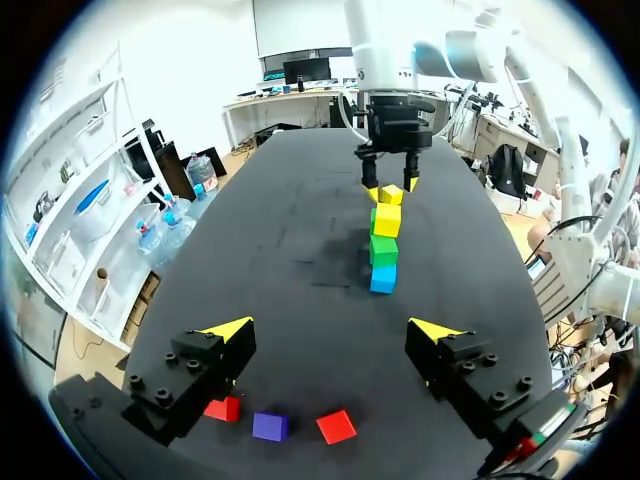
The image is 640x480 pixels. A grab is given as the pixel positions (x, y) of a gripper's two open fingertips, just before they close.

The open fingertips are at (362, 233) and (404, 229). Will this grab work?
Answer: Yes

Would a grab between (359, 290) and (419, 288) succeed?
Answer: No

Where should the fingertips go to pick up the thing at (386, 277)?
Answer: [[354, 234], [413, 244]]

